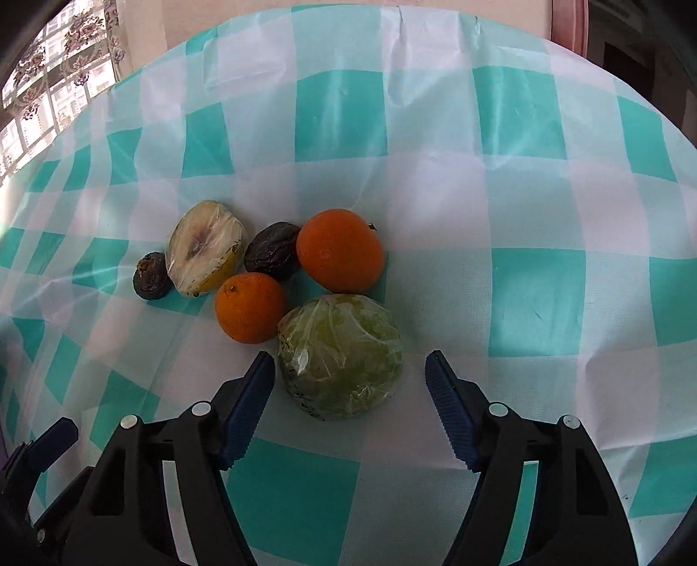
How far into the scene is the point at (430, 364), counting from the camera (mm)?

111 millimetres or so.

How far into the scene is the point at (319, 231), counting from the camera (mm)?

123 millimetres or so.

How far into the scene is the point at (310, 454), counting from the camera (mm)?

102 millimetres or so.

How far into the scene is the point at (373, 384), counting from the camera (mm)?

102 millimetres or so.

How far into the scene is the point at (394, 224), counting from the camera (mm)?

149 millimetres or so.

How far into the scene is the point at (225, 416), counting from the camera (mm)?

71 millimetres or so.

